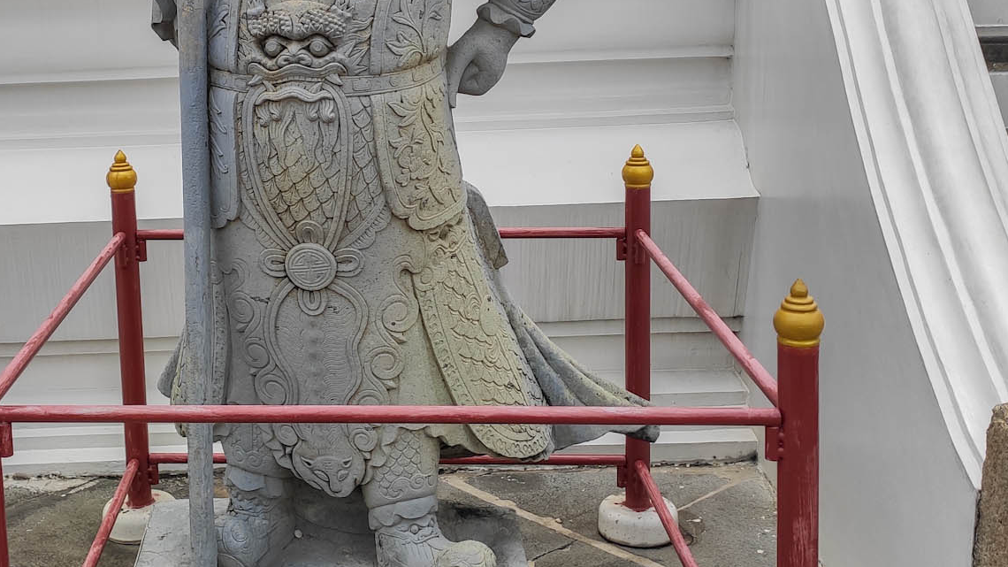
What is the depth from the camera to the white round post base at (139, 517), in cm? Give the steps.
Edges: (155, 486), (117, 543)
Physical span parallel to the image plane ≈ 17.3 cm
Apparent span = √((155 - 117)² + (543 - 486)²) = 69 px
Focal length ≈ 1380 px
Distance from the camera = focal length · physical span / apparent span = 1380 · 17.3 / 69 = 346.0 cm
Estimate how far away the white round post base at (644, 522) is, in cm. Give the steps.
Edges: (597, 516), (676, 516)
Physical span parallel to the image plane ≈ 19.2 cm
Apparent span = 676 - 597 = 79 px
Distance from the camera = focal length · physical span / apparent span = 1380 · 19.2 / 79 = 335.4 cm
